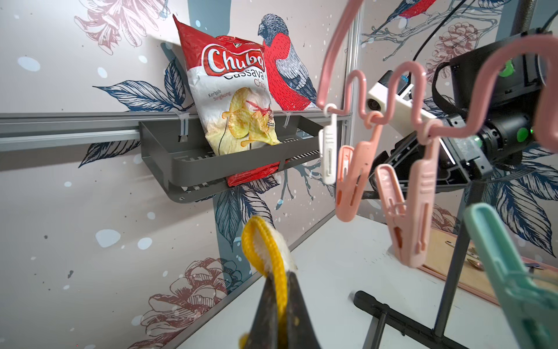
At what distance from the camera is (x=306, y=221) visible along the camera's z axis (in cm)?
81.2

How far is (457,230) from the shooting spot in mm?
712

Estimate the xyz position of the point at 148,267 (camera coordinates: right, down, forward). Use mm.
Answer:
(-256, 180, 388)

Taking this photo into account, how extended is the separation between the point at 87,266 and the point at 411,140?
0.493m

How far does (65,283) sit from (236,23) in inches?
21.61

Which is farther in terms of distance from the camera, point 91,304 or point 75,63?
point 91,304

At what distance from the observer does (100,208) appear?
1.051 feet

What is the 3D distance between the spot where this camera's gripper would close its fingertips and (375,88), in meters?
0.239

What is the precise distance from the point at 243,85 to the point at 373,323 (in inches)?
21.08

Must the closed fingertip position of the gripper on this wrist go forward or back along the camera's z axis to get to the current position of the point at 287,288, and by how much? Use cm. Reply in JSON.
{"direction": "back", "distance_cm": 1.7}

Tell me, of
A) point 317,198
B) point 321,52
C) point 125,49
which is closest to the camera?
point 125,49

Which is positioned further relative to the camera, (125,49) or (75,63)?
(125,49)

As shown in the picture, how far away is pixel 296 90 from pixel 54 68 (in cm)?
53.7

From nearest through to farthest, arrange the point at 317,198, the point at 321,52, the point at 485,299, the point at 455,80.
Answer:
1. the point at 455,80
2. the point at 485,299
3. the point at 321,52
4. the point at 317,198

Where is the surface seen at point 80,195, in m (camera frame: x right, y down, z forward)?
(-0.303, 0.035, 0.299)

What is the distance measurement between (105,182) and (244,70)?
0.290 metres

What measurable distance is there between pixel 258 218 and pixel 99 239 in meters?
0.369

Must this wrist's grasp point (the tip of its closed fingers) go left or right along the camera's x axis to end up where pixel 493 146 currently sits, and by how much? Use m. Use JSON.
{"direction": "right", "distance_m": 0.227}

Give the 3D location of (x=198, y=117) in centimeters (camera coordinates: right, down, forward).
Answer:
(-14.0, -8.6, 34.3)

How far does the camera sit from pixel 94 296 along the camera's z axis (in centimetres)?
32.9

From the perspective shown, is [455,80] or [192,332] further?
[192,332]

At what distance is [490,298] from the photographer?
480mm

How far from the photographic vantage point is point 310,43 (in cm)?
64.2

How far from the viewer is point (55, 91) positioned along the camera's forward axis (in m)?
0.261

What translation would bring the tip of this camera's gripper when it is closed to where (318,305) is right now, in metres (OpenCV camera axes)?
(0.098, 0.258, 0.381)

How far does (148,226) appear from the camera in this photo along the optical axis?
1.247 ft

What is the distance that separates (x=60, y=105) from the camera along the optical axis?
0.873 ft
